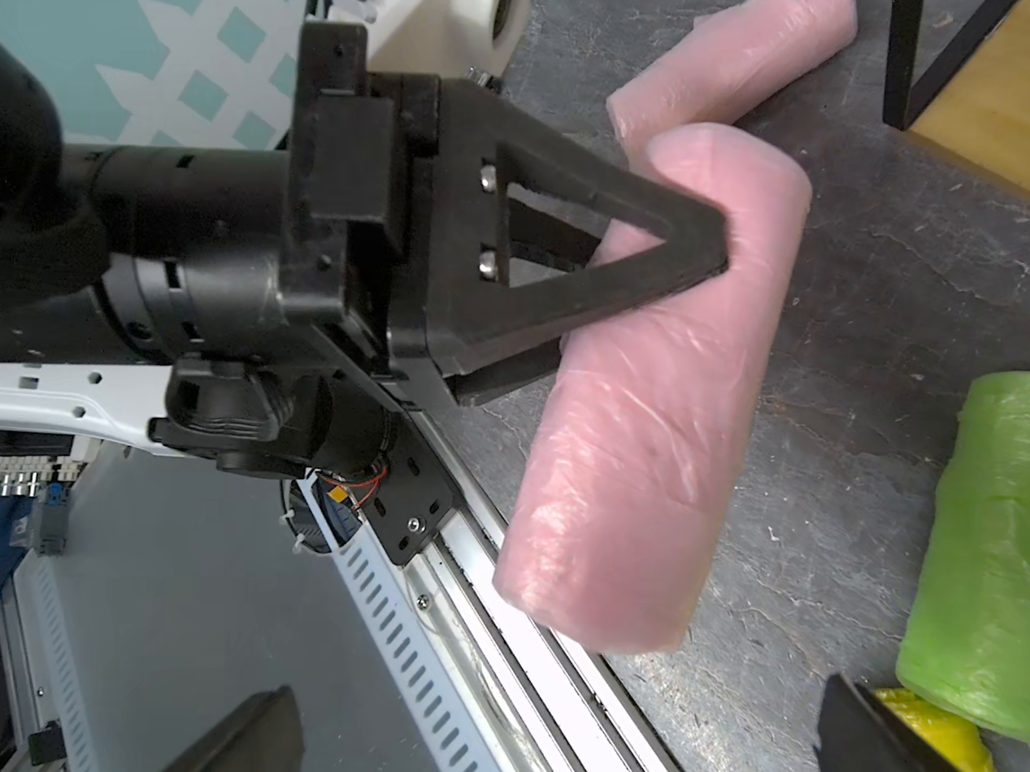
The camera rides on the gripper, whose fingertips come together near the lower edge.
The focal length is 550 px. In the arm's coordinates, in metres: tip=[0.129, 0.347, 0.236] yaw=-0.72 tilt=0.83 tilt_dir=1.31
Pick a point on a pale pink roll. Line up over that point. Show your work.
Pale pink roll: pixel (651, 391)
Going straight down, the gripper lands at: (740, 634)
Error right in the image ≈ 0.009 m (measured in the arm's xy plane; from this camera angle, the point appears left of the landing spot)
Error up in the image ≈ 0.070 m
Image right, in the arm's axes = (cos(yaw), sin(yaw)) = (cos(-0.72), sin(-0.72)) = (0.752, -0.659)
Image up, in the arm's axes = (-sin(yaw), cos(yaw)) = (0.659, 0.752)
Move = error right * image right + error up * image up = 0.009 * (0.752, -0.659) + 0.070 * (0.659, 0.752) = (0.053, 0.047) m
Goal = tip + move = (0.129, 0.347) + (0.053, 0.047) = (0.182, 0.394) m
Distance to move = sqrt(0.053^2 + 0.047^2) = 0.071 m
Already lined up (within 0.02 m)? 0.071 >= 0.02, so no
